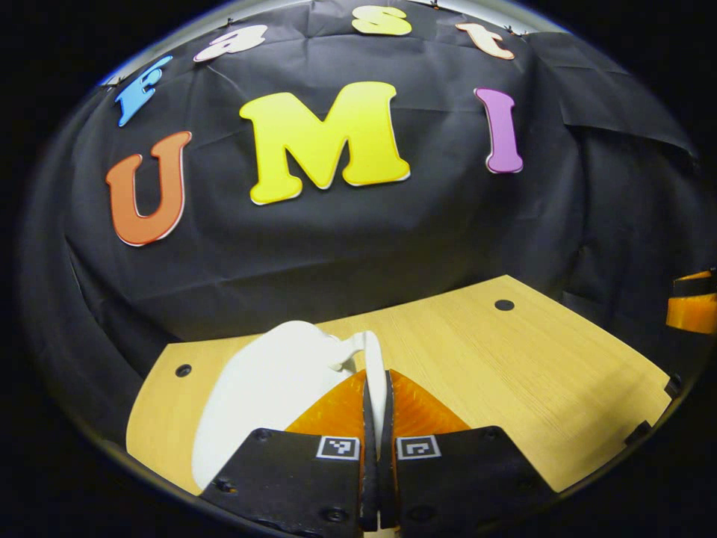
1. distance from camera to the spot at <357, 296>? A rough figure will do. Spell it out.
fifty-six centimetres
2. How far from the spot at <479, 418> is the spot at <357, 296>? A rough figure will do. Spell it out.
forty centimetres
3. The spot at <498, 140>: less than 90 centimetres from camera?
yes
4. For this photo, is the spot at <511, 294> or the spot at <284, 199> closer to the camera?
the spot at <284, 199>
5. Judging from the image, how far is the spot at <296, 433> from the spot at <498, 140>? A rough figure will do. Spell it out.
seventy-one centimetres
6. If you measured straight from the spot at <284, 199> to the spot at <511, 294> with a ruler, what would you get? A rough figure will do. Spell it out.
sixty-two centimetres
